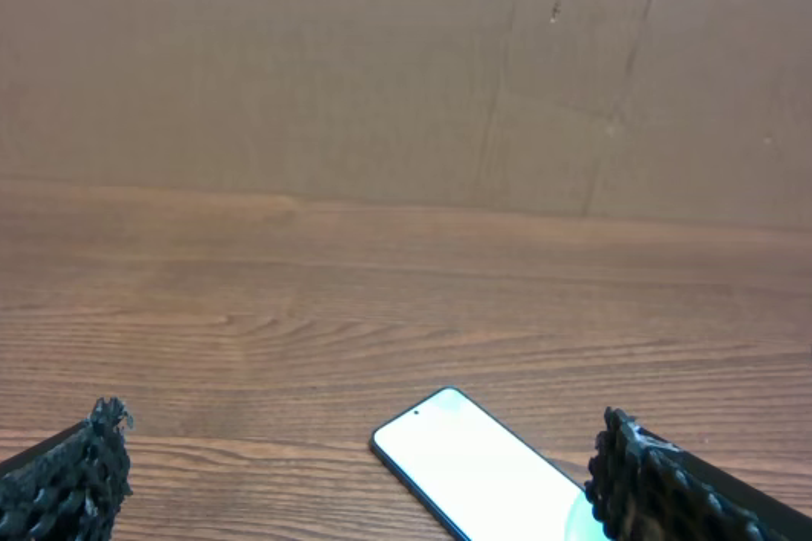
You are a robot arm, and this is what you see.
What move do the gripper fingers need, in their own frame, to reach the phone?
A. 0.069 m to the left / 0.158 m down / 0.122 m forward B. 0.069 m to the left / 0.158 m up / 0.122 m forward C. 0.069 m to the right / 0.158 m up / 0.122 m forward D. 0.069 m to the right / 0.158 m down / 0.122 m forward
D
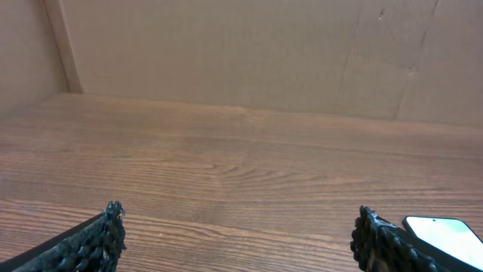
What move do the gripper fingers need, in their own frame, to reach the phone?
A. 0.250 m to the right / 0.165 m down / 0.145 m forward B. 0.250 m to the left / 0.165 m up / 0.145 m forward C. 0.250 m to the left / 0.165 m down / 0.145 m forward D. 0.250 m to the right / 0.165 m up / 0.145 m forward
A
